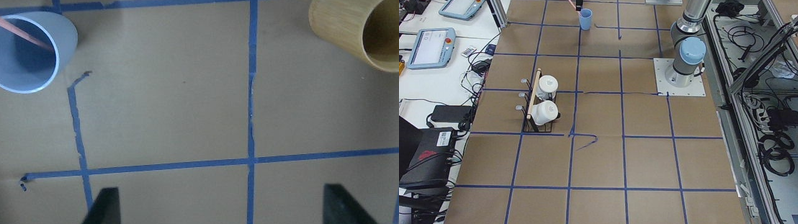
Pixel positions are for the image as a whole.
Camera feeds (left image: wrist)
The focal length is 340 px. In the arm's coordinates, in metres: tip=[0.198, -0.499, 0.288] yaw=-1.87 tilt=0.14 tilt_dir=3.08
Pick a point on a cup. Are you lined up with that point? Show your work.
Cup: at (20, 54)
Where the gripper would land: (196, 62)
Offset right in the picture ≈ -0.204 m
Offset up in the picture ≈ 0.026 m
Picture right, in the arm's axes = (cos(yaw), sin(yaw)) = (cos(-1.87), sin(-1.87)) = (-0.295, -0.956)
Picture up, in the arm's axes = (-sin(yaw), cos(yaw)) = (0.956, -0.295)
Move = offset right × picture right + offset up × picture up = -0.204 × (-0.295, -0.956) + 0.026 × (0.956, -0.295) = (0.085, 0.187) m
Target = tip + move = (0.198, -0.499) + (0.085, 0.187) = (0.283, -0.312) m
Length of the move = √(0.085² + 0.187²) = 0.205 m
Lined up (within 0.02 m)? 0.205 ≥ 0.02, so no
